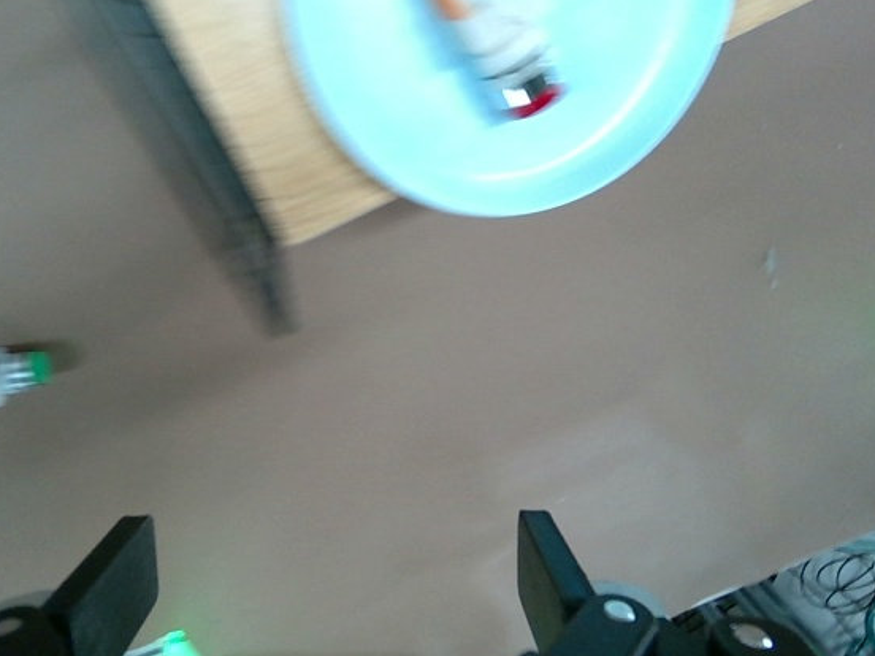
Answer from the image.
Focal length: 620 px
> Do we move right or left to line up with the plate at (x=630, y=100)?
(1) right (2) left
(1)
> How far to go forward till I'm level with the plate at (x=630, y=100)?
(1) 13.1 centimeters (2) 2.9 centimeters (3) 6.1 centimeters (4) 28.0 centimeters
(1)
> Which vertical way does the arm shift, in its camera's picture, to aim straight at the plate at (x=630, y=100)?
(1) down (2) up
(2)
